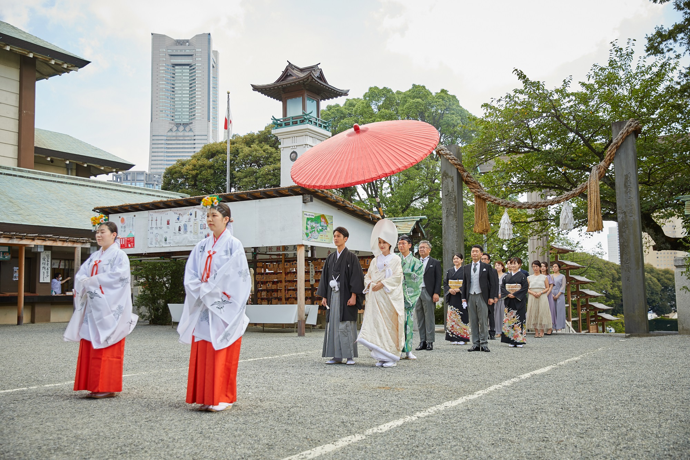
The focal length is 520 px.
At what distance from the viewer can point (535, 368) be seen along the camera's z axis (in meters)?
6.41

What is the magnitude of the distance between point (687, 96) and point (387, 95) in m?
18.9

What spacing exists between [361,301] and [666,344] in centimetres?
541

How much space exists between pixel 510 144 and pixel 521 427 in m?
11.6

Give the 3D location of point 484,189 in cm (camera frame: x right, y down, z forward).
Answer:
(370, -108, 1384)

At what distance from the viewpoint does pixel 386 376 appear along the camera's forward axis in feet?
19.4

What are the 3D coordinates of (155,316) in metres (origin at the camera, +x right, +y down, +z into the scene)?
(-6.30, 2.87, 17.28)

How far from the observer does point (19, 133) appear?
20953 mm

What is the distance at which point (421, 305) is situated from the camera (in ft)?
29.7

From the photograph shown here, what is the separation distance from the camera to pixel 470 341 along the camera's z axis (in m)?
10.3

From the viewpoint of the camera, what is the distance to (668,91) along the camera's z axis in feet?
41.1

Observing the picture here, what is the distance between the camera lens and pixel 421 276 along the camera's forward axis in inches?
324

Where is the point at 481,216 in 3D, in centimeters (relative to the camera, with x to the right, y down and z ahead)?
(317, -31, 1212)

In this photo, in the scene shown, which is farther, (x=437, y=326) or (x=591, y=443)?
(x=437, y=326)

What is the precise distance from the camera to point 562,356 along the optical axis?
766cm

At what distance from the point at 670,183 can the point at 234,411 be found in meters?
12.4

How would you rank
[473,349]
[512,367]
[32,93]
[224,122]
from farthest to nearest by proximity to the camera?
[224,122] → [32,93] → [473,349] → [512,367]

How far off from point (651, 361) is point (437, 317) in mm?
13588

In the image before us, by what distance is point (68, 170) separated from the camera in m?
24.5

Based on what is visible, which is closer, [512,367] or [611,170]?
[512,367]

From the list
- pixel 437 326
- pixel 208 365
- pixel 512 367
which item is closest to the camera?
pixel 208 365

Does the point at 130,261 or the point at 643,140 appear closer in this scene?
the point at 643,140

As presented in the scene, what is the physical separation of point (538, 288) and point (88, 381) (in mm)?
9682
